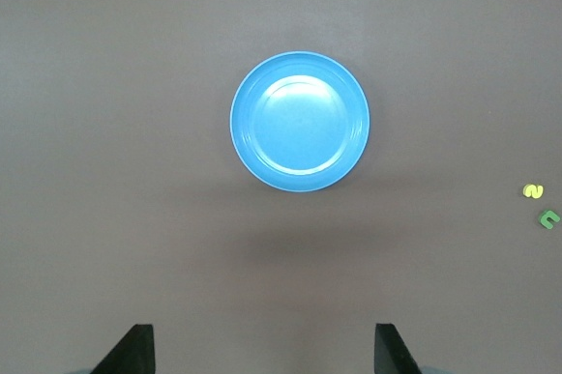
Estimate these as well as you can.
Width of the blue plate at pixel [300, 118] greater than 4.8 inches? Answer: yes
